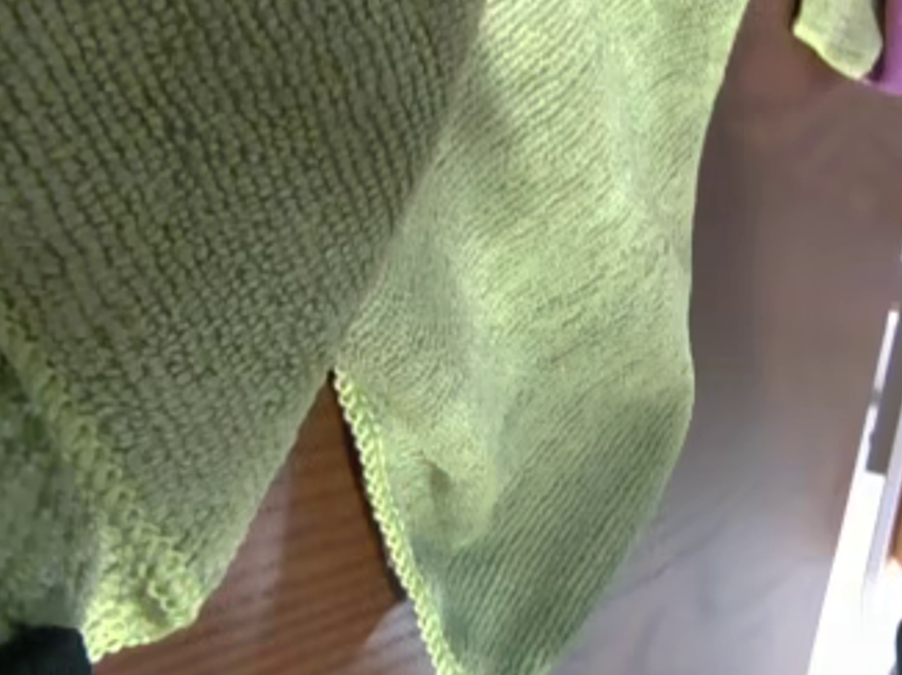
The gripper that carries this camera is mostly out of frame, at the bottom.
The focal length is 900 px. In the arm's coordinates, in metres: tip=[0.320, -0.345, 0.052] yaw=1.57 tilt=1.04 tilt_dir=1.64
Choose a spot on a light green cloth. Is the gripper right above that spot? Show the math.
Light green cloth: at (836, 29)
Where the gripper would land: (117, 503)
Offset right in the image ≈ 0.344 m
Offset up in the image ≈ 0.049 m
Image right, in the arm's axes = (cos(yaw), sin(yaw)) = (cos(1.57), sin(1.57)) = (0.001, 1.000)
Image up, in the arm's axes = (-sin(yaw), cos(yaw)) = (-1.000, 0.001)
Move = offset right × image right + offset up × image up = 0.344 × (0.001, 1.000) + 0.049 × (-1.000, 0.001) = (-0.049, 0.344) m
New position = tip + move = (0.320, -0.345) + (-0.049, 0.344) = (0.271, -0.001) m
Length of the move = √((-0.049)² + 0.344²) = 0.347 m
Lined up (within 0.02 m)? 0.347 ≥ 0.02, so no
